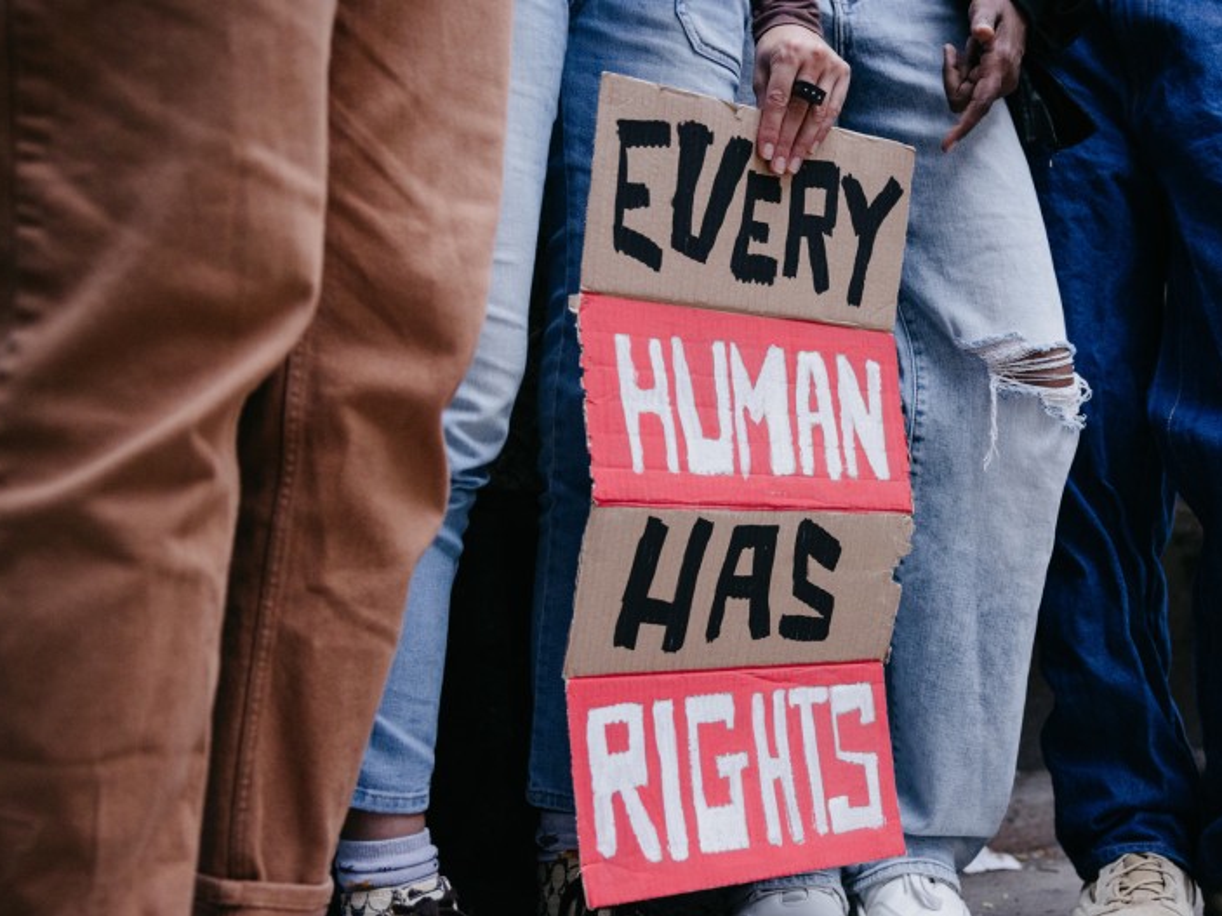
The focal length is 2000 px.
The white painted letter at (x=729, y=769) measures 0.05 m across.
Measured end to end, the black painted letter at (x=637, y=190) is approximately 0.12 m.
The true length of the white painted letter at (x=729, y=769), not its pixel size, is 0.14 m.
